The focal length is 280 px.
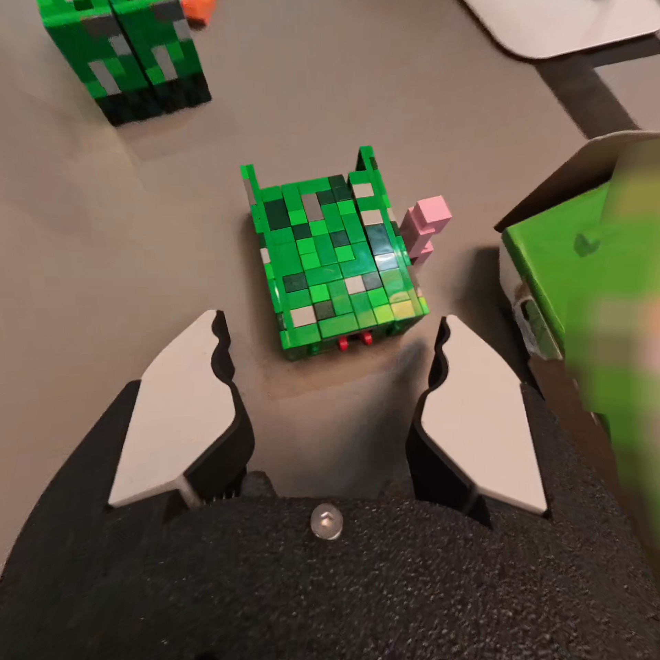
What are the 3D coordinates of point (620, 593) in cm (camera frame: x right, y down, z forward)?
(4.7, 4.3, 4.5)

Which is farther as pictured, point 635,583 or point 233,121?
point 233,121

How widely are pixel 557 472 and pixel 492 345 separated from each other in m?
0.10

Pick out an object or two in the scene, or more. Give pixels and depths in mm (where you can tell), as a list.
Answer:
- green box (607,285)
- green block panel (331,258): 125 mm

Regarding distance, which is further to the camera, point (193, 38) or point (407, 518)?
point (193, 38)

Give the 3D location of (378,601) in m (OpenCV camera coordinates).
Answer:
(0.007, 0.040, 0.041)

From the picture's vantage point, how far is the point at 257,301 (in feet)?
0.50

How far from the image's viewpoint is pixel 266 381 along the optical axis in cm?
14.1

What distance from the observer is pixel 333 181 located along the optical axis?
138mm

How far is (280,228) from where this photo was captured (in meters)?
0.13

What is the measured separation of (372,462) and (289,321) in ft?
0.26

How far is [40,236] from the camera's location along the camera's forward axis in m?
0.15

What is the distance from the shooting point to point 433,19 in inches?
9.00

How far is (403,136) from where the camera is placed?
7.55 inches

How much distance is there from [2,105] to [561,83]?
15.60 inches

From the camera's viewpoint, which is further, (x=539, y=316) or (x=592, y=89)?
(x=592, y=89)

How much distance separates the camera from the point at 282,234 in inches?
5.04

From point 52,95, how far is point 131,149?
72 mm
